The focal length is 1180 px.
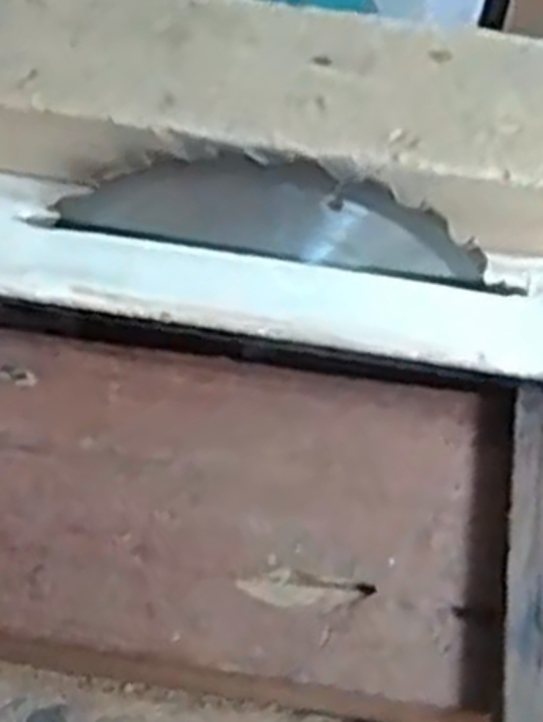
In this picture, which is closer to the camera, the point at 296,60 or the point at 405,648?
the point at 405,648

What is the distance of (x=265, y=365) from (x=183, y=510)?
62mm

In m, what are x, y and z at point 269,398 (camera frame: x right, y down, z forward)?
(-0.001, 0.013, 0.404)

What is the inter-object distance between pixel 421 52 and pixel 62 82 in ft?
0.386

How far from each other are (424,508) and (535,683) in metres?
0.066

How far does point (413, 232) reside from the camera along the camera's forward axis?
38.9 centimetres

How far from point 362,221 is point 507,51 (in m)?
0.077

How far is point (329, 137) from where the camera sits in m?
0.388

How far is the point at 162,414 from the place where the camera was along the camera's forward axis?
15.69 inches

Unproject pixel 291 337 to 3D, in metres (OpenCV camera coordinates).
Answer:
(0.006, -0.007, 0.396)

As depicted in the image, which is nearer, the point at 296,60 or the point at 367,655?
the point at 367,655

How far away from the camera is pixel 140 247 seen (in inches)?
15.94

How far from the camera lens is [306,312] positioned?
39.9 cm

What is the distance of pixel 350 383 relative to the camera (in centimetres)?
41.0

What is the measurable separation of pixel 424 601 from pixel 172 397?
0.107 m

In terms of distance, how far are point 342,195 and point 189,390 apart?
8.3cm

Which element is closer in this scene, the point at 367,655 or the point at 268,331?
the point at 367,655

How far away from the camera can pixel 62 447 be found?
0.388 m

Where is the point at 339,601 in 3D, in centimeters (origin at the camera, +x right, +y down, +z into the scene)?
(2.1, 7.6, 37.2)

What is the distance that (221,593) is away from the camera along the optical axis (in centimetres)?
36.7

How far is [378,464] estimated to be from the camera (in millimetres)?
395
